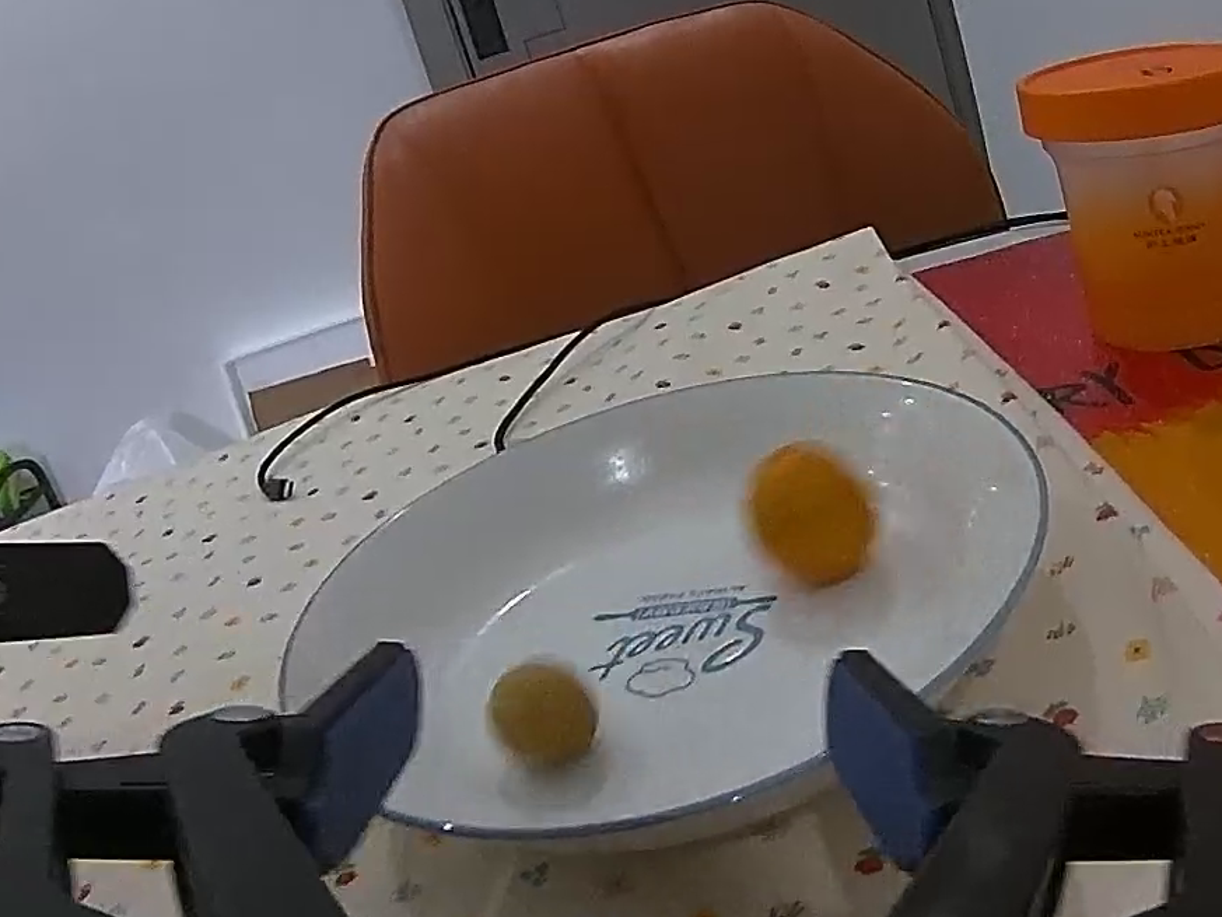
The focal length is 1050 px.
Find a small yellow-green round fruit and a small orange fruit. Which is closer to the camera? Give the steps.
Small yellow-green round fruit: at (536, 707), depth ~ 24.0 cm
Small orange fruit: at (809, 506), depth ~ 28.0 cm
Compare the depths: 24.0 < 28.0
Answer: small yellow-green round fruit
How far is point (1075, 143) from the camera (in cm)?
34.9
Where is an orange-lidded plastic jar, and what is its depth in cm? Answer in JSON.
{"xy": [1144, 133], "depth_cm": 32.8}
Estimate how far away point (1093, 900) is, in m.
0.155
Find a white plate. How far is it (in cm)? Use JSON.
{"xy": [599, 550], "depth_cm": 34.0}
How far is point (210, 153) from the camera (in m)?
1.695
